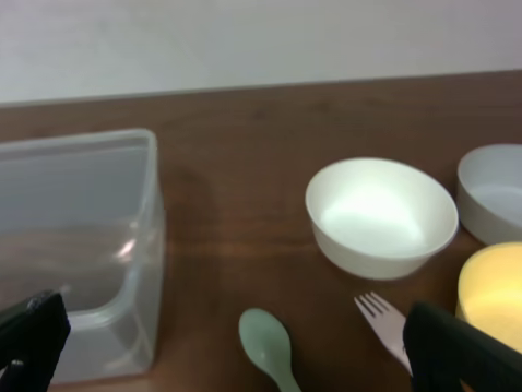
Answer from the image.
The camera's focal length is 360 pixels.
Operator: Is more or less of the container at (21, 217) found on the photo's left half than on its right half?
Robot: more
Operator: If every pixel's y were replaced by height minus y, which side would the white bowl at (380, 206) land on, left or right?
Robot: right
